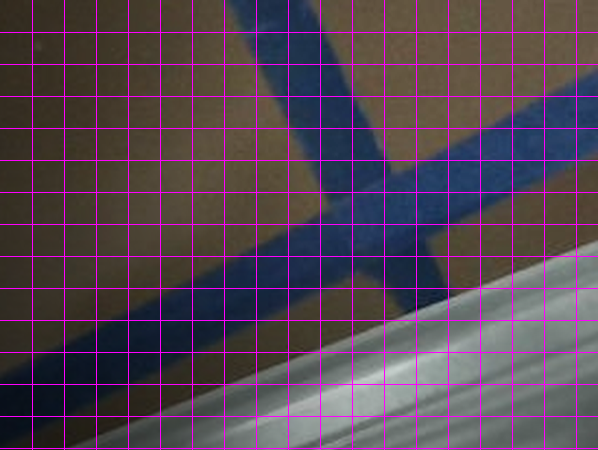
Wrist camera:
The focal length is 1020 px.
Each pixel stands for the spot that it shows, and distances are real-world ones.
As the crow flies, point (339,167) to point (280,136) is 9 mm.
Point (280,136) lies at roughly 142 mm from the camera.
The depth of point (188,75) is 142 mm.
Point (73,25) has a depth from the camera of 142 mm.
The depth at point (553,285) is 138 mm.
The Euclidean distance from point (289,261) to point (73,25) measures 44 mm.
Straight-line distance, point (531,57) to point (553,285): 31 mm.
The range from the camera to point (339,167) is 142 mm.
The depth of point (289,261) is 145 mm.
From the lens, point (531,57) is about 139 mm away.
